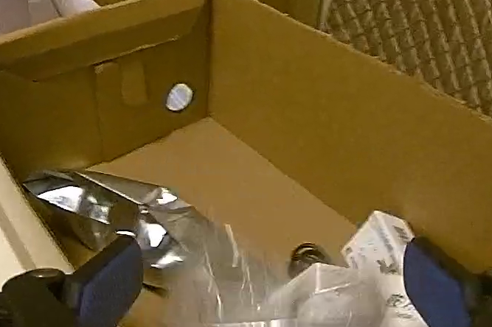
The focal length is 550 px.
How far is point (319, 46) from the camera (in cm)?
35.3
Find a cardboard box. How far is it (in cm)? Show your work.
Location: (295, 134)
Edge pixels: (279, 259), (286, 16)
Size in pixels = √((286 − 279)² + (259 − 16)²) = 243 px
Real size ≈ 16.4 cm
Depth = focal length × real size ÷ size in pixels = 550 × 16.4 ÷ 243 = 37.1 cm
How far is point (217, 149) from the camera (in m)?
0.448
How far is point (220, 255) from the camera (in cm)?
28.3
